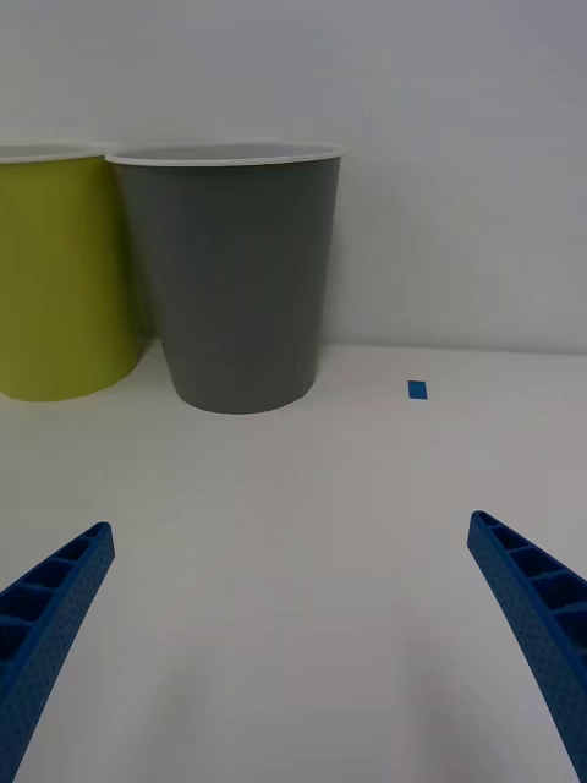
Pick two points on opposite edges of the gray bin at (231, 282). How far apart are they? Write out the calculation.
Actual size ≈ 28.9 cm
Opposite edges: (224, 144), (224, 412)
Size in the image = 412 - 144 = 268 px
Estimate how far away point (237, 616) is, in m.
0.288
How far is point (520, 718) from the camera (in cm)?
23.7
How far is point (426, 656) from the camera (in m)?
0.265
